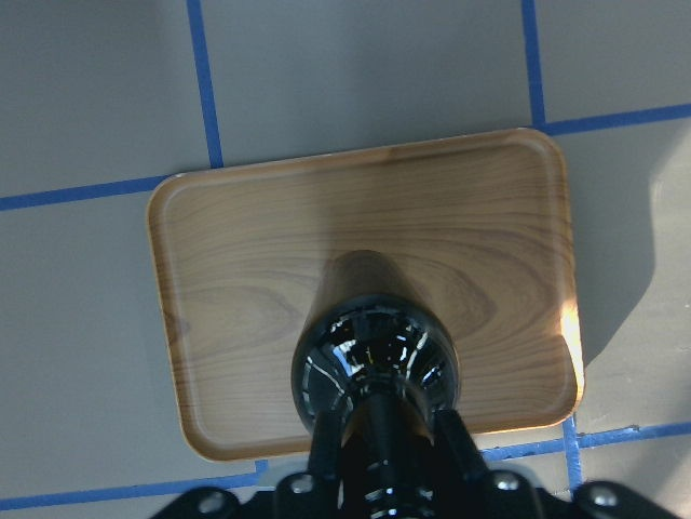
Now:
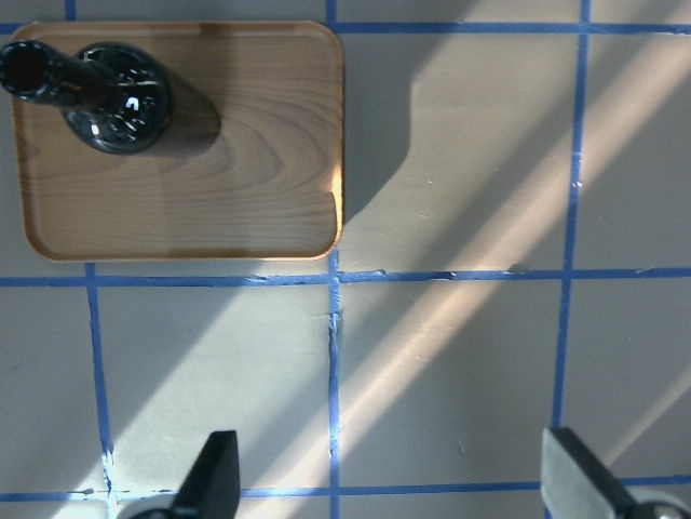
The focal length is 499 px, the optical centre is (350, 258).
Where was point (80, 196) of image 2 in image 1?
[244, 375]
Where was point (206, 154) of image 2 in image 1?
hidden
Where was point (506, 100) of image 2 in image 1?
out of view
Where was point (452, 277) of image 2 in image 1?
out of view
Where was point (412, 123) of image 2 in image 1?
[657, 235]
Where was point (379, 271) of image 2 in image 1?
[631, 428]
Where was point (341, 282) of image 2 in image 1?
[582, 447]
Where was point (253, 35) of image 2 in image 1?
[444, 153]
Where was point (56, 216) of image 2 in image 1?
[216, 403]
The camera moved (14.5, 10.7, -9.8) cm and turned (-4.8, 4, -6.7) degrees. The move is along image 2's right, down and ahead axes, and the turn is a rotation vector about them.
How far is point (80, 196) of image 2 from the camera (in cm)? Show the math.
Same point in image 1: (244, 375)
Lens distortion: small
Without the rotation = (244, 375) rotated by (4.8, -4, 6.7) degrees = (198, 318)
Parallax in y = 318 − 196 = 122 px
Pixels from centre = 318 − 258 = 60 px
Depth = (focal length × move down − pixels from centre × move ahead) / parallax = (499 × 10.7 − 60 × (-9.8)) / 122 = (5339.3 − (-588)) / 122 = 5927.3 / 122 = 48.6 cm
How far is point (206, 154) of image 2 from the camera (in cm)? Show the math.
Same point in image 1: hidden, so can't triangulate
Estimated depth ≈ 48.0 cm
